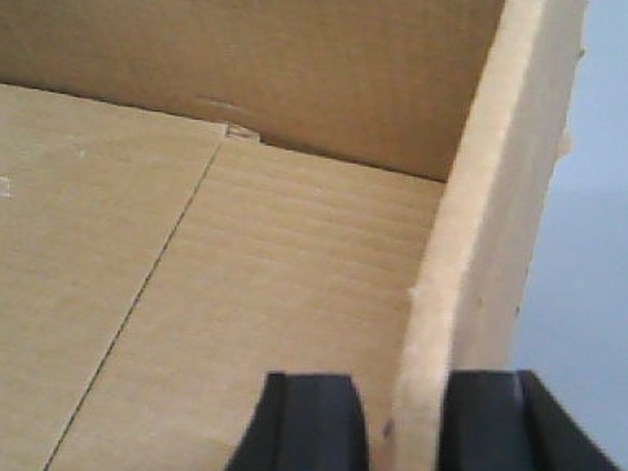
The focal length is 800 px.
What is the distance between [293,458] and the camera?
9.0 centimetres

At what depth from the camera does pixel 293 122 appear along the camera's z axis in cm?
35.0

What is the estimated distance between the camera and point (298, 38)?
0.300 metres

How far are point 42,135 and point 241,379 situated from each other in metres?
0.168

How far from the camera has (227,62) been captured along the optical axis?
33.0 cm

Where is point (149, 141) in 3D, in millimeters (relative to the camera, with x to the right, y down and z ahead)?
(-76, -44, 383)

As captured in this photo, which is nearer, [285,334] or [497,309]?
[497,309]

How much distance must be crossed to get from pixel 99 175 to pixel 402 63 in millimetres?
160

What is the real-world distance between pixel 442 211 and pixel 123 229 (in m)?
0.278

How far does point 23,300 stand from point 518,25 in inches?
11.30

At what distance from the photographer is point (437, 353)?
9.4 cm

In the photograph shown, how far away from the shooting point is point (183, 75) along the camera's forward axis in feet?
1.150

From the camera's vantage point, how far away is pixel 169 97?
1.223 ft

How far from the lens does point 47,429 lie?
0.315 meters

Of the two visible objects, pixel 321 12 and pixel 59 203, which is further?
pixel 59 203

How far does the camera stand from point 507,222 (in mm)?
127

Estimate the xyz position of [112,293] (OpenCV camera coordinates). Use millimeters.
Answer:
(-83, 24, 344)

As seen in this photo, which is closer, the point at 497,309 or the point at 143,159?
the point at 497,309

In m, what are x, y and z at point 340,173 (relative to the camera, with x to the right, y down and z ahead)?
(0.012, -0.027, 0.356)

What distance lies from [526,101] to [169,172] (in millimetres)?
270

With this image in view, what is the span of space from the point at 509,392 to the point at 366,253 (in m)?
0.232

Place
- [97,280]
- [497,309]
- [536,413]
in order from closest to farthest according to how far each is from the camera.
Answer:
1. [536,413]
2. [497,309]
3. [97,280]

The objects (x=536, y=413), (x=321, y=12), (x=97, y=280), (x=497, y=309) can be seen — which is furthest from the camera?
(x=97, y=280)
